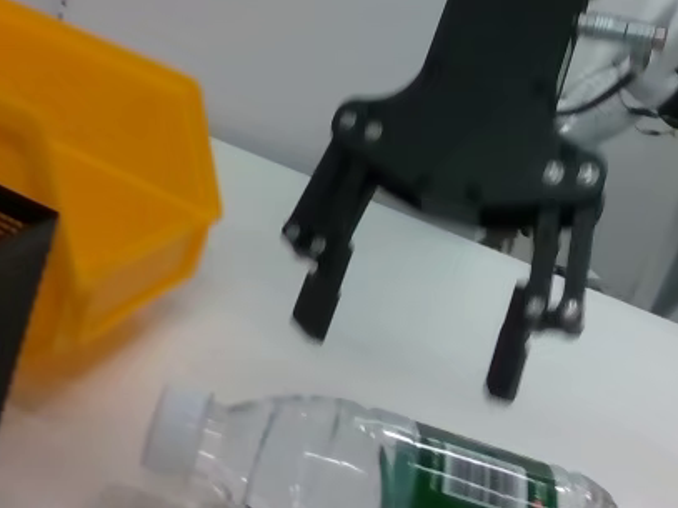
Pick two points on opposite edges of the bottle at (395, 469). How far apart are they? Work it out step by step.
Real size: about 15.5 cm
Endpoints: (149, 469), (563, 469)
Apparent size = 563 - 149 = 414 px
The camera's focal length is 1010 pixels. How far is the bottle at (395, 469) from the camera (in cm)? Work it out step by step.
Depth = focal length * real size / apparent size = 1010 * 15.5 / 414 = 37.8 cm
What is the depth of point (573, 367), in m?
0.647
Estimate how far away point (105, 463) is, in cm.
40.4
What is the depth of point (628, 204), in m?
2.486
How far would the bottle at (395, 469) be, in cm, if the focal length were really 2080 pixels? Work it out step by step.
Depth = focal length * real size / apparent size = 2080 * 15.5 / 414 = 77.9 cm
